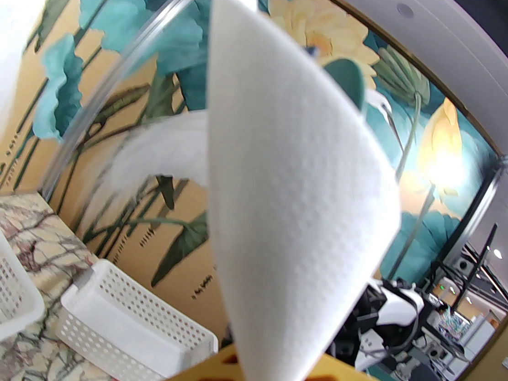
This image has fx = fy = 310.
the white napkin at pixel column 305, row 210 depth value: 0.049 m
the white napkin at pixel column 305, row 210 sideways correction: right 0.011 m
